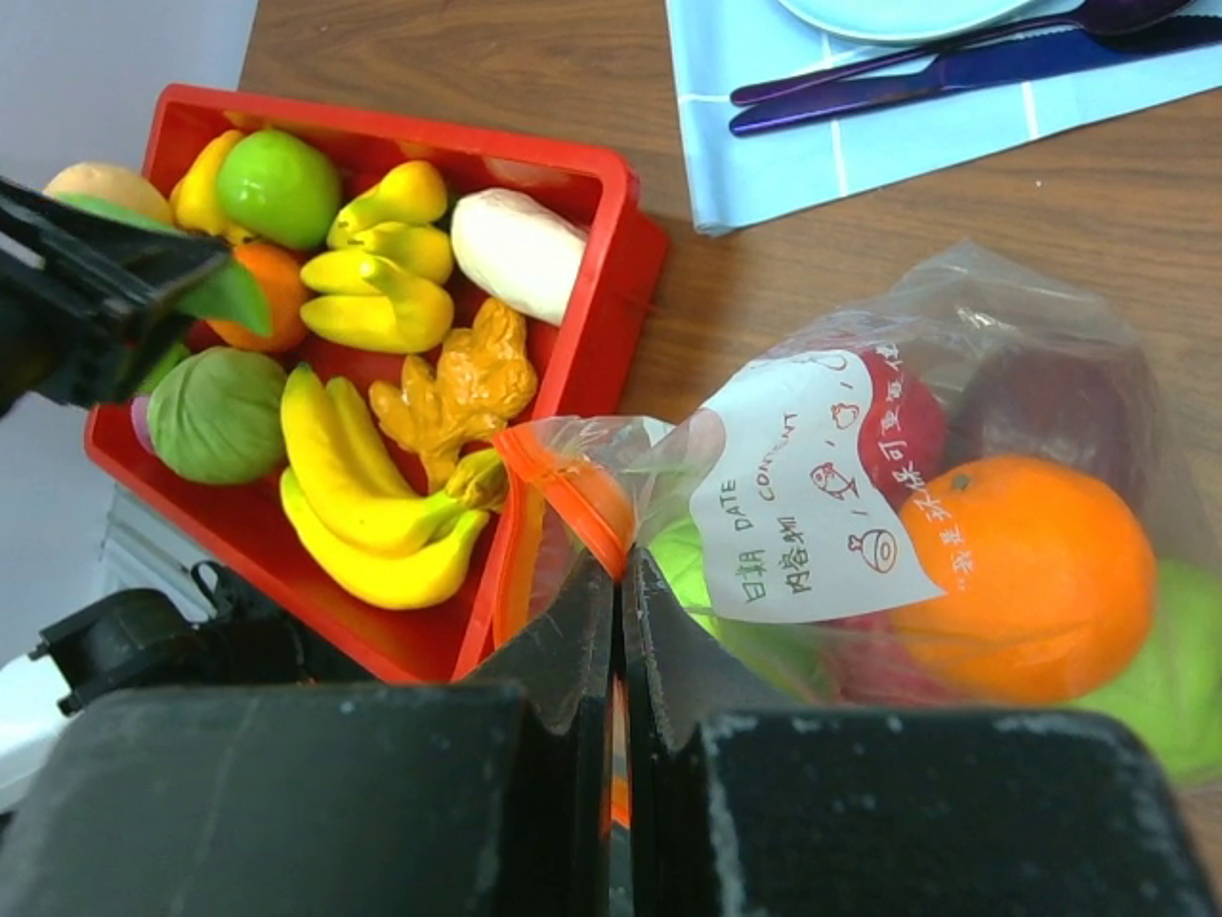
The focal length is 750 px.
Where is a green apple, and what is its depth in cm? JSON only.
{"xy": [277, 186], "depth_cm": 48.9}
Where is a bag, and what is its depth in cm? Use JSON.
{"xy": [930, 505], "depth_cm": 22.2}
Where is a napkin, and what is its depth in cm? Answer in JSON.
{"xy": [728, 42], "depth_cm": 39.4}
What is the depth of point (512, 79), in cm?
47.6
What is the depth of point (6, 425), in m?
0.61
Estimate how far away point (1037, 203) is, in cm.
32.1
